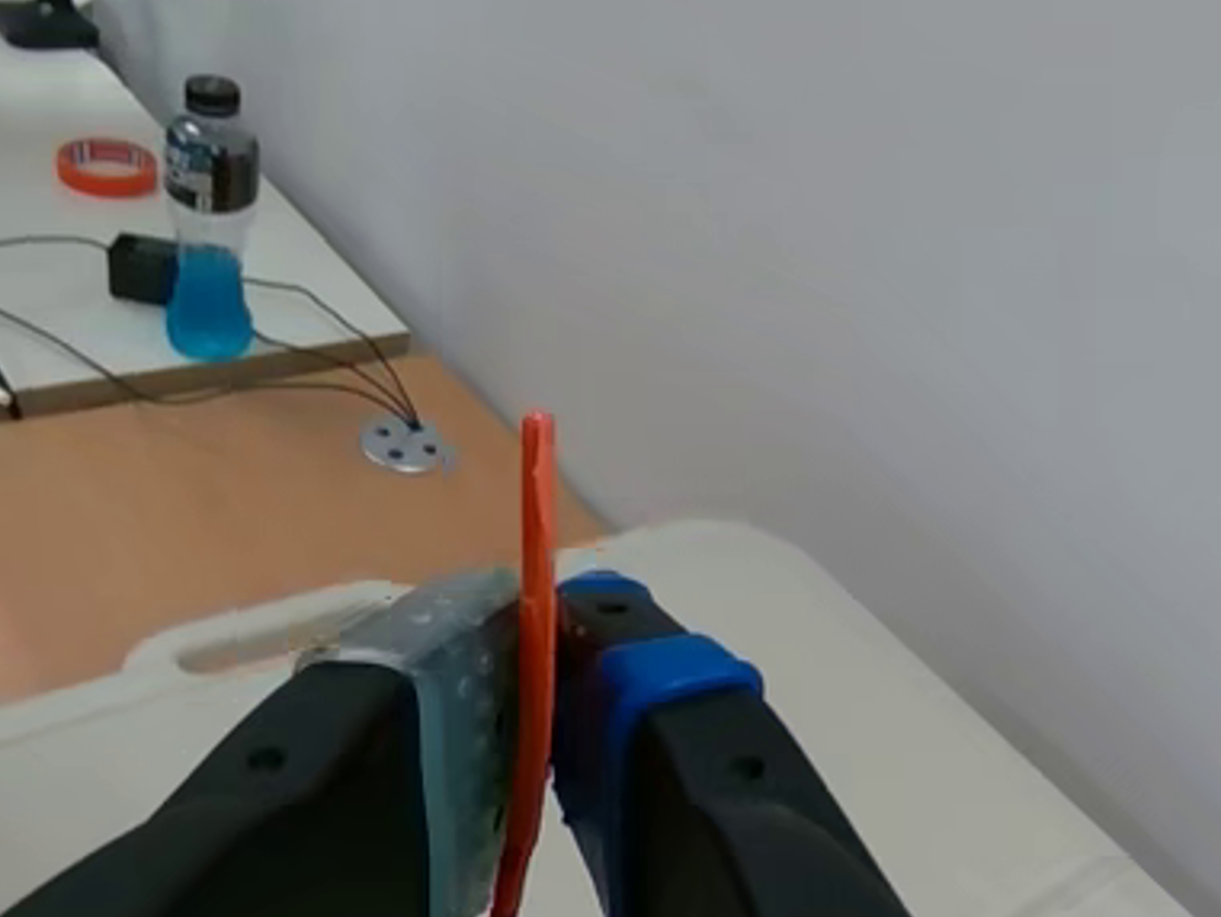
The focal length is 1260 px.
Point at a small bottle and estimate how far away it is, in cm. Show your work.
Location: (209, 149)
Edge pixels: (213, 78), (213, 360)
Size in pixels = 360 − 78 = 282 px
Actual size ≈ 22.2 cm
Distance from the camera = focal length × actual size ÷ size in pixels = 1260 × 22.2 ÷ 282 = 99.2 cm
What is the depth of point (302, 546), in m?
0.901
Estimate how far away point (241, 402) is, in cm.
100.8
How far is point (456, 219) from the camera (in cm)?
105.7
